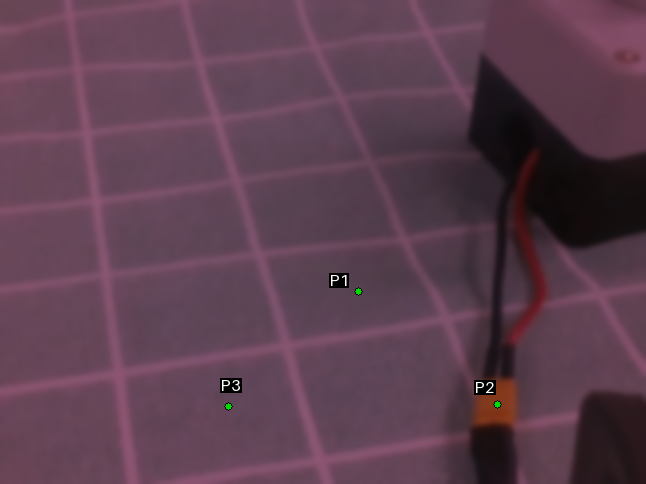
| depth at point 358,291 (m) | 0.301 |
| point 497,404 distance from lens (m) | 0.263 |
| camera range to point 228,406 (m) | 0.267 |
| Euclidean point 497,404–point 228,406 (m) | 0.072 |
